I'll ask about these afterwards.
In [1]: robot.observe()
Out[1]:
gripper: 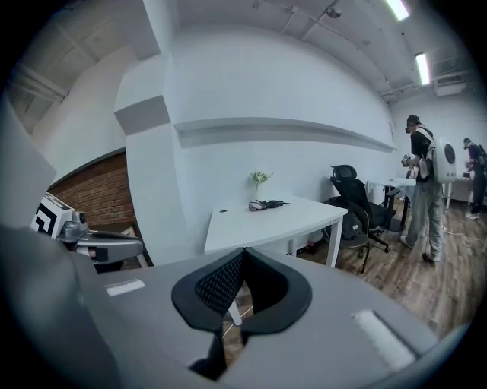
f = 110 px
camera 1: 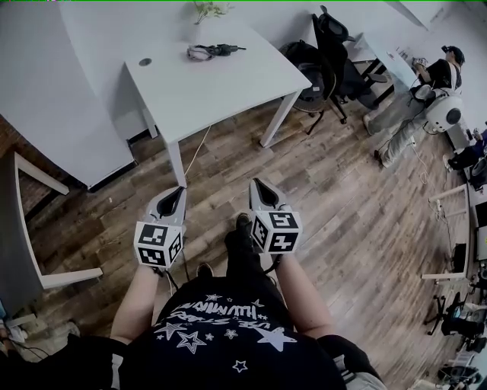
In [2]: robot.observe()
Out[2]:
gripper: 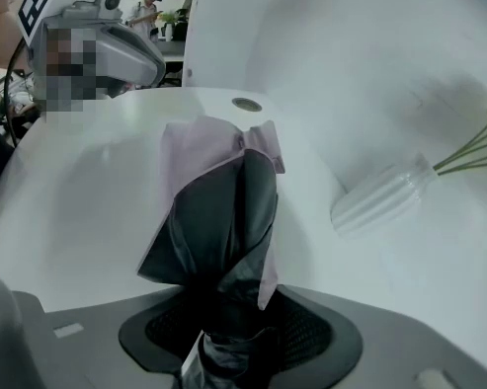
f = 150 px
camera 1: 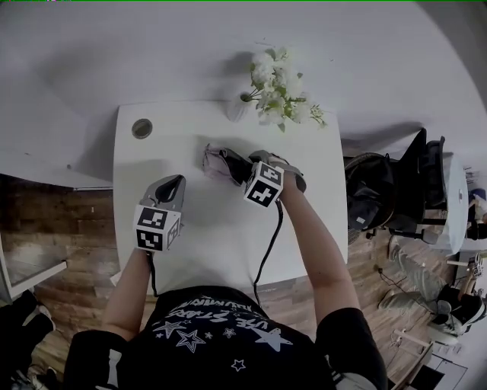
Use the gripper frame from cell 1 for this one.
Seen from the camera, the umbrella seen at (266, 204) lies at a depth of 818 millimeters.
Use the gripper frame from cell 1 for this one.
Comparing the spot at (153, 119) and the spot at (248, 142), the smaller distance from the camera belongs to the spot at (153, 119).
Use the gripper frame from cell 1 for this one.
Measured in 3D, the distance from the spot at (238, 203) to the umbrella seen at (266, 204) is 303 millimeters.
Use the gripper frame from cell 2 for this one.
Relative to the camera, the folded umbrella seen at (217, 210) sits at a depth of 91 millimeters.
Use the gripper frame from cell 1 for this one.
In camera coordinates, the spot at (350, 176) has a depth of 853 millimeters.
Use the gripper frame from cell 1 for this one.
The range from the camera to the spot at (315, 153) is 1149 millimeters.
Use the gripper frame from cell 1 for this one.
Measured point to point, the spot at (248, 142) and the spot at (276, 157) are 292 millimeters apart.
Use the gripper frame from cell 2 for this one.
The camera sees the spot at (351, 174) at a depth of 213 millimeters.
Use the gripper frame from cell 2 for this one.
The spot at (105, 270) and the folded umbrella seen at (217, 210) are 110 millimeters apart.
